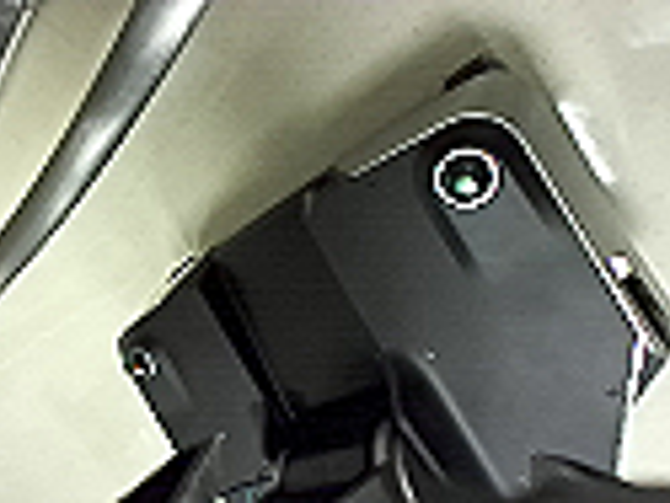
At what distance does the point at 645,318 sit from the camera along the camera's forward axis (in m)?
0.44

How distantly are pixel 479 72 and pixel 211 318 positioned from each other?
0.44 meters

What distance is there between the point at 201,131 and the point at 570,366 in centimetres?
66.8

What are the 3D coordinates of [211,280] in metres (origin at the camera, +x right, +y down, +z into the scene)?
(-0.169, 0.040, 0.654)

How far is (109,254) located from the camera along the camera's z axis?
1.05m

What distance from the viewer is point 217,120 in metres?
0.82

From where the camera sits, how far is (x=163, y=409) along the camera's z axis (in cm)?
71.9

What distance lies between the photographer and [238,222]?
882 millimetres

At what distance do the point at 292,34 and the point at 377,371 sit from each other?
499 millimetres

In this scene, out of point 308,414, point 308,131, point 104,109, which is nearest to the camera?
point 104,109

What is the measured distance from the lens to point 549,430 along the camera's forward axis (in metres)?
0.48

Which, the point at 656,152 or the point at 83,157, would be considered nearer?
the point at 83,157

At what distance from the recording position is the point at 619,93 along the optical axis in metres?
0.62

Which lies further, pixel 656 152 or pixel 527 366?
pixel 656 152

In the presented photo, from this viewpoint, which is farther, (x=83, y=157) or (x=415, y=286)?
(x=415, y=286)

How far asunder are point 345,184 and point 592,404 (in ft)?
1.01

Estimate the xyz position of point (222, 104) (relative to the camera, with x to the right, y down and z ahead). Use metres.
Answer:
(-0.189, -0.247, 0.799)

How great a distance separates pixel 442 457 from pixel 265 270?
0.988 ft

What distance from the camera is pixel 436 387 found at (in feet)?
1.68

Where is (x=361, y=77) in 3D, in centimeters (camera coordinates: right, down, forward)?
(3.8, -25.4, 70.8)

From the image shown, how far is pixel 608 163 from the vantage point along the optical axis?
654 millimetres

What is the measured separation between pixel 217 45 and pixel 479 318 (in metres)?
0.59

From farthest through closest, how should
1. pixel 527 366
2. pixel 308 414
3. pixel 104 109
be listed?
1. pixel 308 414
2. pixel 527 366
3. pixel 104 109
